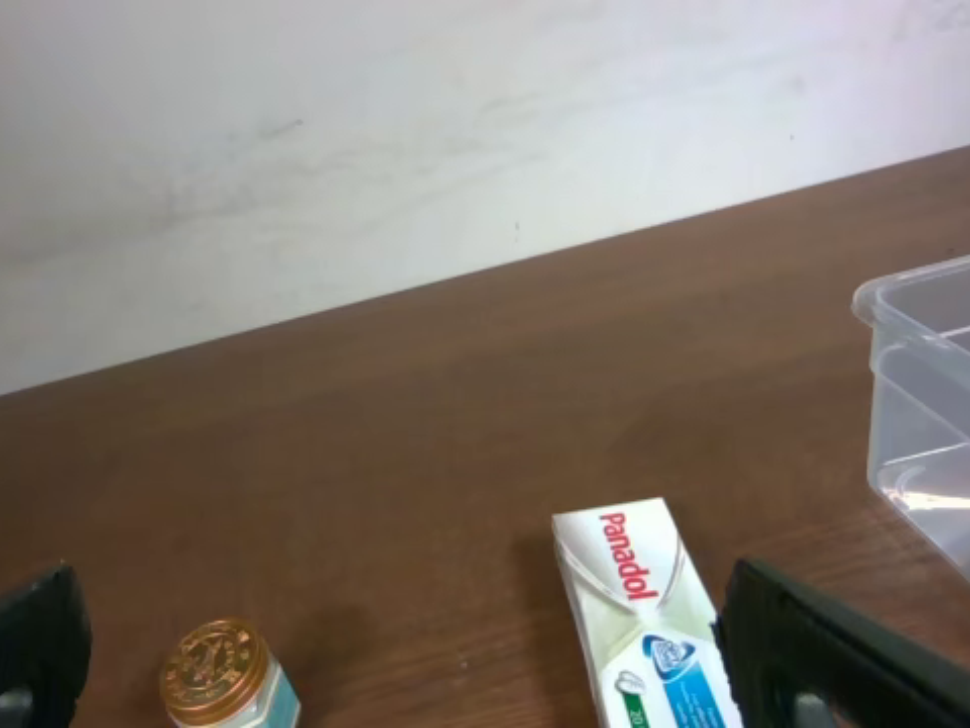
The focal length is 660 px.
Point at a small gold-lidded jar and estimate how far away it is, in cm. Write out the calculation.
Position in the image: (225, 678)
Edge pixels: (160, 673), (283, 673)
Size in the image = 283 - 160 = 123 px
Physical size ~ 4.5 cm
Depth = focal length * physical size / size in the image = 660 * 4.5 / 123 = 24.1 cm
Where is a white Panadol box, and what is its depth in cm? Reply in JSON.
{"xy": [647, 646], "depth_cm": 23.3}
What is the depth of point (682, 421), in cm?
37.9
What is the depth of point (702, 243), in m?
0.574
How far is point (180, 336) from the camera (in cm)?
64.6
